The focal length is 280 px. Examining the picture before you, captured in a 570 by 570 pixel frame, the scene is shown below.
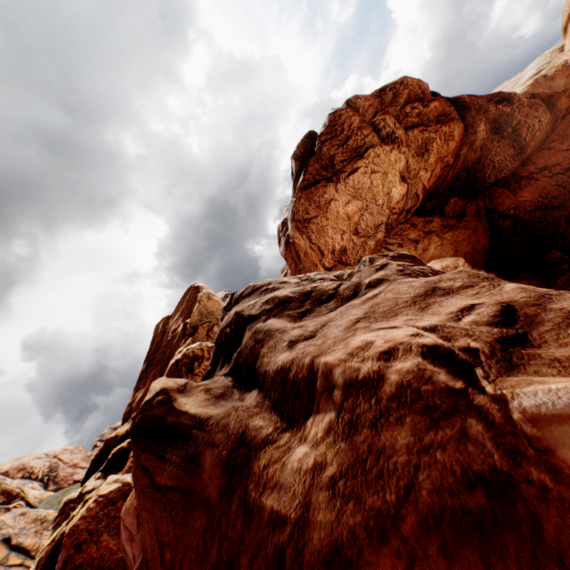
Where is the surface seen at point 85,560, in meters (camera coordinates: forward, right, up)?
(12.72, -8.88, -12.30)

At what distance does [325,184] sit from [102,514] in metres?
29.9

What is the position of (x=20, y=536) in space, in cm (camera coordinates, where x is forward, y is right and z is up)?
(2758, -2555, -2435)

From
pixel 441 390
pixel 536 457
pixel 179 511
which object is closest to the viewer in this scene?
pixel 536 457

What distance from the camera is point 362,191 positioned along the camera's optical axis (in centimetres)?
2822

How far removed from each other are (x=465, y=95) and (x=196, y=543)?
40.6 meters

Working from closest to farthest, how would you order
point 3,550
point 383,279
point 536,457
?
point 536,457
point 383,279
point 3,550

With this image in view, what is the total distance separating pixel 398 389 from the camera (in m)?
4.43

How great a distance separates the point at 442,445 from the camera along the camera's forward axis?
370cm

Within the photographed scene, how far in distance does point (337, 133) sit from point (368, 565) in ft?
106

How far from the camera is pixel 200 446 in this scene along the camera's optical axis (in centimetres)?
666

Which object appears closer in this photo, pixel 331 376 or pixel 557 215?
pixel 331 376

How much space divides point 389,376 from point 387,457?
117 cm

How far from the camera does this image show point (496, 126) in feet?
94.4

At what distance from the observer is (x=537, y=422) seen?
10.9 feet

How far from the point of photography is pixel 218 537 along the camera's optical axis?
5.70 m

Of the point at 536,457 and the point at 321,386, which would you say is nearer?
the point at 536,457

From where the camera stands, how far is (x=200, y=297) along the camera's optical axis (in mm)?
26219

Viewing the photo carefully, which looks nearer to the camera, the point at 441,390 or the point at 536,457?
the point at 536,457

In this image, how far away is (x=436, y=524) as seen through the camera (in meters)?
3.35

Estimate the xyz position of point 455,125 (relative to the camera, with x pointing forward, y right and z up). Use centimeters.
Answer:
(2727, 1632, 1529)

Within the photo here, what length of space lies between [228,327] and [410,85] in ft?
98.1

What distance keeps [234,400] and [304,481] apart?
12.4ft
